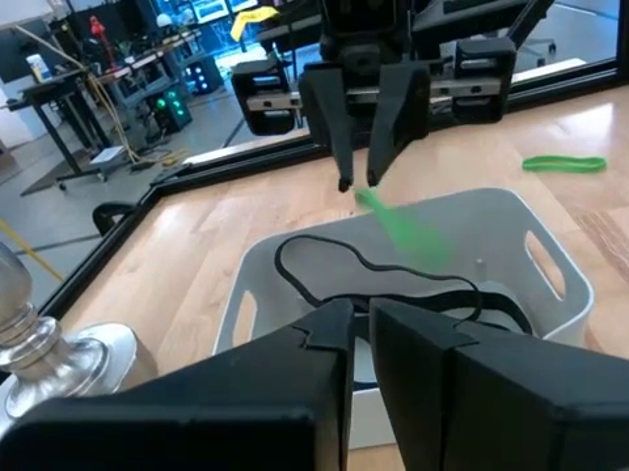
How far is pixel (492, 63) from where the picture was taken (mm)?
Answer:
Estimated at 266 mm.
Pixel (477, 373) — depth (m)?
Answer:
It's roughly 0.057 m from the lens.
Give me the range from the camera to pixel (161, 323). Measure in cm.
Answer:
Roughly 40.4 cm.
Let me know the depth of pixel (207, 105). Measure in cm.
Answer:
Pixel (207, 105) sits about 437.0 cm away.
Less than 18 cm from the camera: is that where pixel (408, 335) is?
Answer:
Yep
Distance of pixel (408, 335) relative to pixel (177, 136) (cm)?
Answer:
About 400.7 cm.
